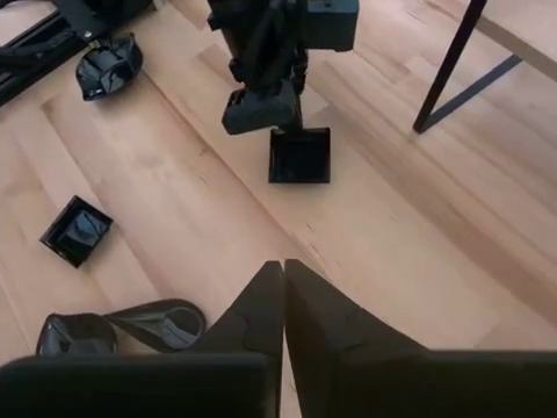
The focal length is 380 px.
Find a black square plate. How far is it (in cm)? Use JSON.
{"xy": [73, 236], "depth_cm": 40.3}
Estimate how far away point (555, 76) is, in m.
0.243
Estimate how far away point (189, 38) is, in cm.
50.1
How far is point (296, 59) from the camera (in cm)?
32.5
